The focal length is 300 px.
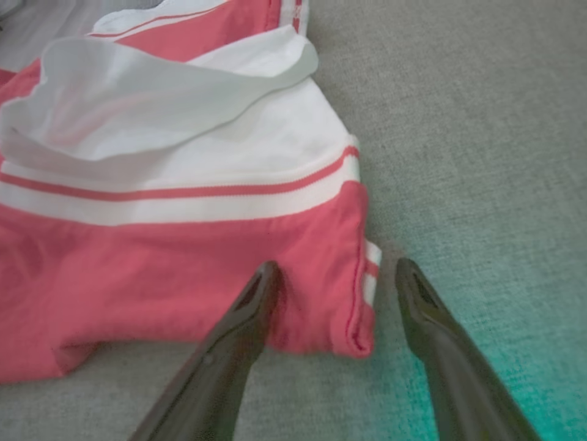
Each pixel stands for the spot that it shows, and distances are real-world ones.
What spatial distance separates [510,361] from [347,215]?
63mm

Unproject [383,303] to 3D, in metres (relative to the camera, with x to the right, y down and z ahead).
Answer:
(0.028, 0.026, 0.091)

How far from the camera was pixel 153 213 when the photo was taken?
0.392 ft

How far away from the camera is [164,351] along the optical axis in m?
0.107

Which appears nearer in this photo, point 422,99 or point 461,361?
point 461,361

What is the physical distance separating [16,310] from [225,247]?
9.4 cm

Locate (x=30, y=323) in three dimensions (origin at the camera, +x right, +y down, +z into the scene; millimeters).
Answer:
(-103, 40, 124)

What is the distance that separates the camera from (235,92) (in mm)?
129

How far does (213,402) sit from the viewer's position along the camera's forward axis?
6.2 centimetres

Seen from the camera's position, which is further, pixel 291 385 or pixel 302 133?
pixel 302 133

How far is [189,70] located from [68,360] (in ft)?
0.385

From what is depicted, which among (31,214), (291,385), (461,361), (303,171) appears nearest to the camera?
(461,361)

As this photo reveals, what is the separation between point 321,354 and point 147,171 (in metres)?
0.099

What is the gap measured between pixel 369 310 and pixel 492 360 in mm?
38

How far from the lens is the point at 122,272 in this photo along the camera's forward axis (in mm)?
111

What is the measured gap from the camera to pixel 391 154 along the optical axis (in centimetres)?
11.4

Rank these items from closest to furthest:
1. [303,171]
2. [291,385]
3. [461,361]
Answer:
[461,361] < [291,385] < [303,171]

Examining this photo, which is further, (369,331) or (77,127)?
(77,127)

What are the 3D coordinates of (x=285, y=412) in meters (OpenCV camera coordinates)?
(-0.003, 0.058, 0.087)

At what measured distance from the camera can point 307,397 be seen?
0.086 meters

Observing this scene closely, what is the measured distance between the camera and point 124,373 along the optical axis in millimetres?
108

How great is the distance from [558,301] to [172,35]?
0.756 feet

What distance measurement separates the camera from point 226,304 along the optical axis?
0.101 metres
